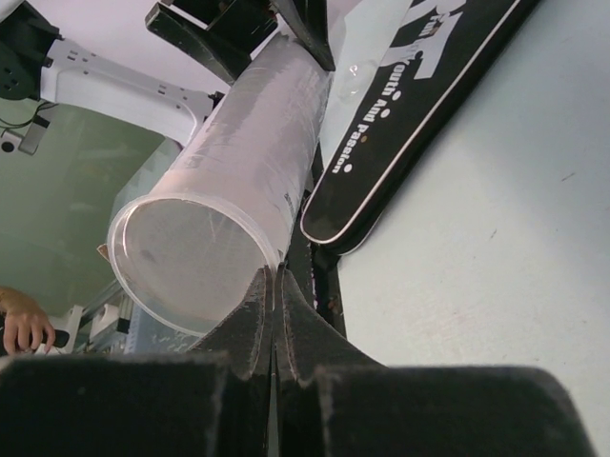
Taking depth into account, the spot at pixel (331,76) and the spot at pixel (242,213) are 22.0 cm apart.
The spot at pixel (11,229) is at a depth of 174.1 cm.
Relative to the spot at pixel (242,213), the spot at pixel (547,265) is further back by 17.9 cm.
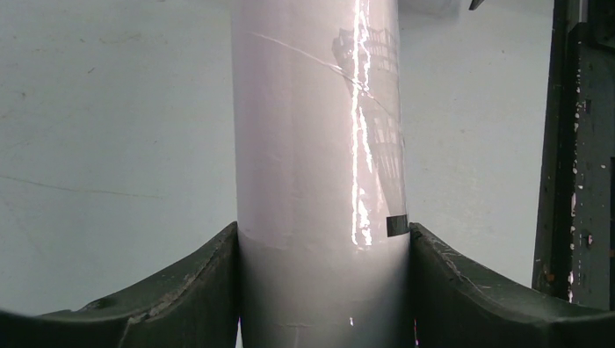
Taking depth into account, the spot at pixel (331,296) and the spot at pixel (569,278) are 33.4 cm apart.
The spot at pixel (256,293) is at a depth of 11.4 cm.
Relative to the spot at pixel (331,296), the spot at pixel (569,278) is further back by 22.7 cm.
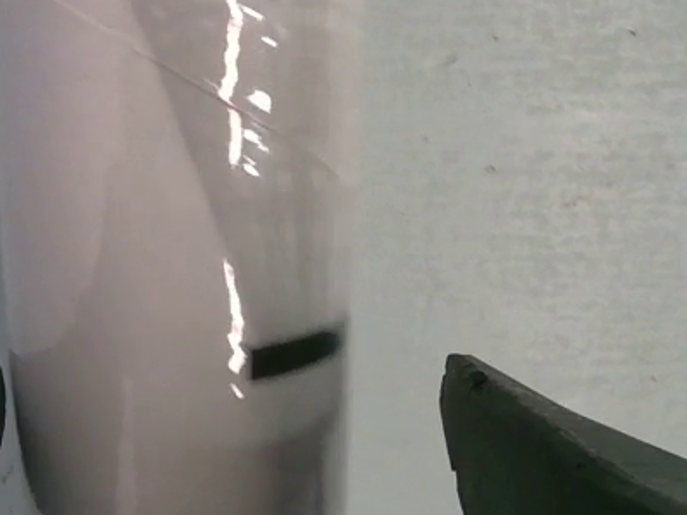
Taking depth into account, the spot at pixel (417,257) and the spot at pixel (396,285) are 0.8 cm apart.
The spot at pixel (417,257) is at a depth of 18.0 cm.
